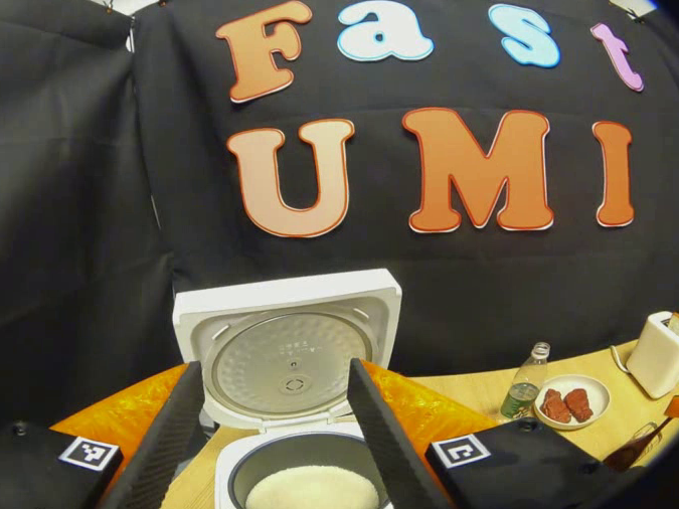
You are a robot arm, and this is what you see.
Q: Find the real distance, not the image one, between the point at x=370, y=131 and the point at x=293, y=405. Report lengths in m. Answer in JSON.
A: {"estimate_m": 0.623}
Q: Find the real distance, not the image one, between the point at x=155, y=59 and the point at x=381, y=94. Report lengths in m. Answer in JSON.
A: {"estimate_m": 0.746}
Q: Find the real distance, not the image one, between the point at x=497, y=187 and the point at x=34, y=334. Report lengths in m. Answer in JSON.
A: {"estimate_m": 1.048}
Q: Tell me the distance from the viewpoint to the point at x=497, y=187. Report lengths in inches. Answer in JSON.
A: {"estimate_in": 24.9}
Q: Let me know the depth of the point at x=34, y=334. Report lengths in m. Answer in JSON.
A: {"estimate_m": 0.419}
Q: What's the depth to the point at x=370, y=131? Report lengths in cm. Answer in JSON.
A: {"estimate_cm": 67.0}
